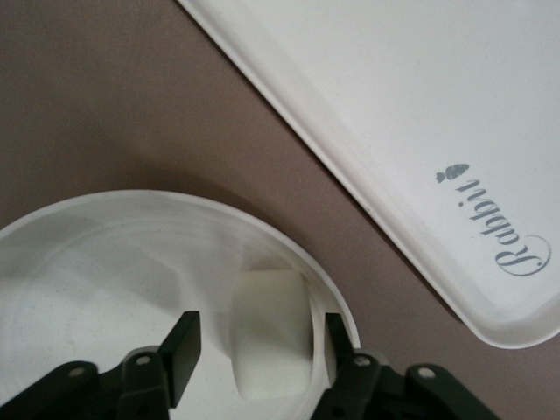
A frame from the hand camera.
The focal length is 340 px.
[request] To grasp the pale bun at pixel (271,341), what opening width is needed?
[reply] roughly 0.036 m
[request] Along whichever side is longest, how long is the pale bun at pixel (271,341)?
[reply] roughly 0.056 m
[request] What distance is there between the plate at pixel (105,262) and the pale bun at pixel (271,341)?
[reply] roughly 0.090 m
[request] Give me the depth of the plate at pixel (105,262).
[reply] roughly 0.165 m
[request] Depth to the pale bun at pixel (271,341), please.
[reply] roughly 0.144 m
